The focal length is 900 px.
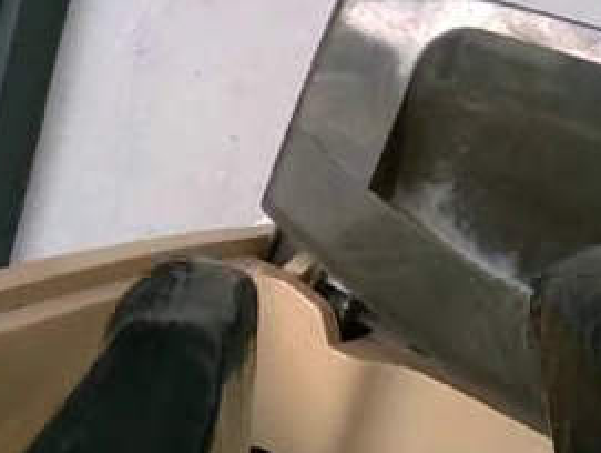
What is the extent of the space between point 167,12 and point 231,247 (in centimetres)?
32.1

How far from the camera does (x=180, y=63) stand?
0.726 meters

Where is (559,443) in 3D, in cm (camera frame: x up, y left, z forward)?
(-2.3, -2.7, 9.4)

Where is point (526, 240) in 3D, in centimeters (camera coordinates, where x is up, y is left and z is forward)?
(-0.7, -10.6, 41.9)

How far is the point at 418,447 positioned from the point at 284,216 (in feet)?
0.439

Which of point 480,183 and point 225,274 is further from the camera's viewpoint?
point 480,183

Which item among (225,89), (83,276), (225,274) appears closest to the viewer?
(225,274)

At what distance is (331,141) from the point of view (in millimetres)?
456

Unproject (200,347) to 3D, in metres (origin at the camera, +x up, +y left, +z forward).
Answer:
(-0.010, 0.008, 0.074)

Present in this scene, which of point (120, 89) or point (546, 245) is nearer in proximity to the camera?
point (546, 245)

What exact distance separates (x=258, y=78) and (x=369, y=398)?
1.055 ft

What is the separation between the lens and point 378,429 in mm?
449

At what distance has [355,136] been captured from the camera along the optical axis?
0.450 meters

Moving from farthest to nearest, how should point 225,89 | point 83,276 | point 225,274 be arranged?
point 225,89, point 83,276, point 225,274

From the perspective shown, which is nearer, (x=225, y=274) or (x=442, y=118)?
(x=225, y=274)

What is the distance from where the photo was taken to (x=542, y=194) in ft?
1.364

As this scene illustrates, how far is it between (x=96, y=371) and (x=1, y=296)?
302 millimetres

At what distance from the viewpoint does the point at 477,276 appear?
42.0cm

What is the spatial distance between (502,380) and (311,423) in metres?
0.102

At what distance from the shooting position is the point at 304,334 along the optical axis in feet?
1.486

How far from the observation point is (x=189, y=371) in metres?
0.070

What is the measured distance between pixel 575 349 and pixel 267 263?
1.313 feet

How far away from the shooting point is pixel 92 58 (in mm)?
772
